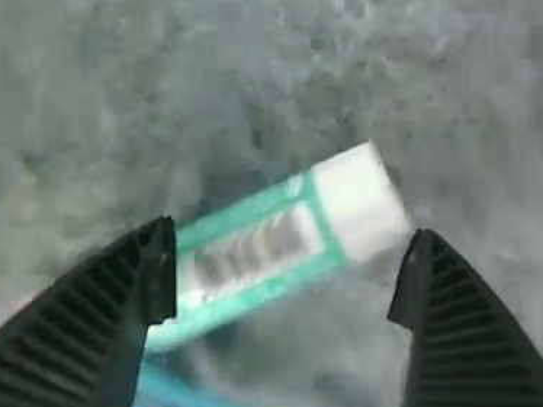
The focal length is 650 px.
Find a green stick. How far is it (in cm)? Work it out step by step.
Pixel: (263, 249)
Opposite edges: (241, 200), (283, 294)
Size in pixels = √((283 - 241)² + (294 - 200)²) = 103 px
True size ≈ 2.0 cm
Distance from the camera = focal length · true size / size in pixels = 650 · 2.0 / 103 = 12.6 cm
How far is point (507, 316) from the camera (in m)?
0.10
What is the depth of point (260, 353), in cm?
14.3
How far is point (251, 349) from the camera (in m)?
0.14
